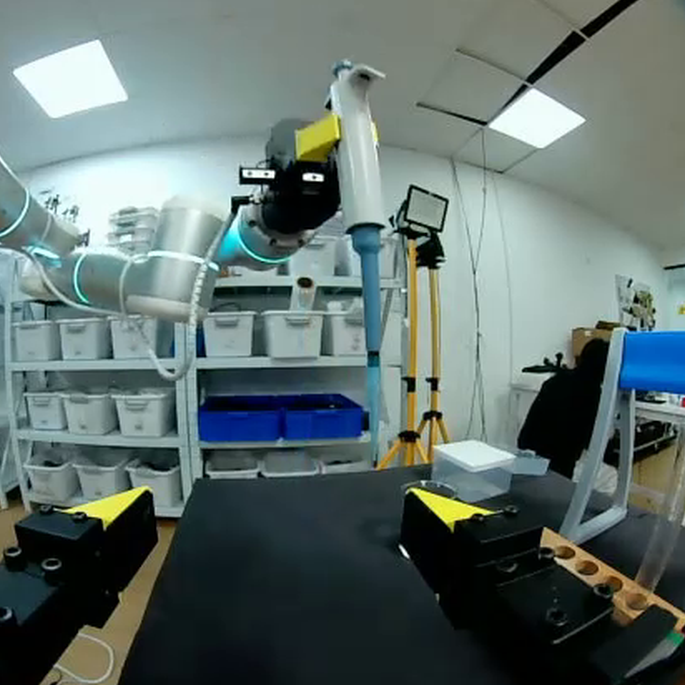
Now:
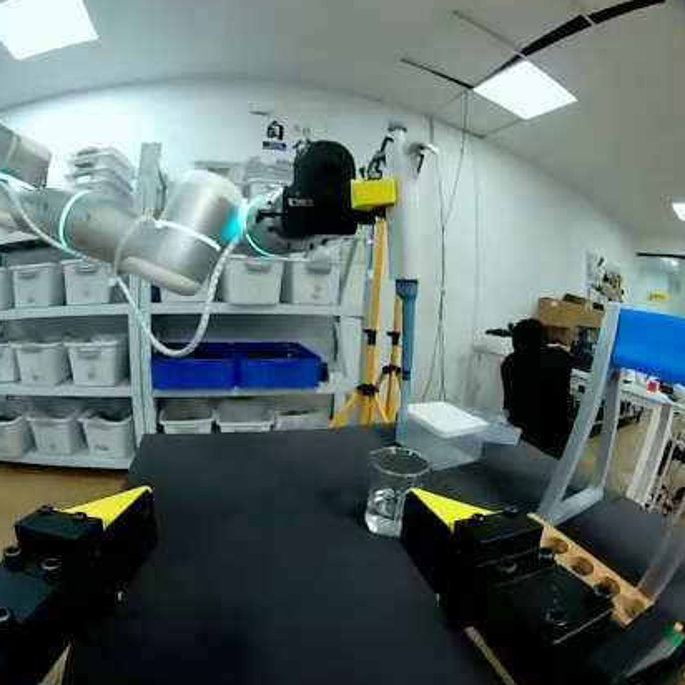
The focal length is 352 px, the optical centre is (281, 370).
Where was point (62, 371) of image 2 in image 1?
[109, 422]
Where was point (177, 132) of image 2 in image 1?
[212, 190]
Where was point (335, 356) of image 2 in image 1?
[376, 405]
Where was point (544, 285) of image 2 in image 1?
[577, 316]
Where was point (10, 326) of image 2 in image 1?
[57, 377]
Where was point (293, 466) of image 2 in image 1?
[334, 504]
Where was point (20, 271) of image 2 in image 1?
[67, 325]
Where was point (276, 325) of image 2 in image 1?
[320, 377]
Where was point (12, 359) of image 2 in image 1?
[59, 409]
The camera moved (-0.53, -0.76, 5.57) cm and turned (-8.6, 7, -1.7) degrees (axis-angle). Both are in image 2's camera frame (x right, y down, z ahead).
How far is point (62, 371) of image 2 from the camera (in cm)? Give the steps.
In image 1: (109, 422)
Lens distortion: too large to triangulate
Estimated depth ≈ 165.0 cm
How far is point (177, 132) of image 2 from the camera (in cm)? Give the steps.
In image 1: (212, 190)
Lens distortion: too large to triangulate
Estimated depth ≈ 188.8 cm
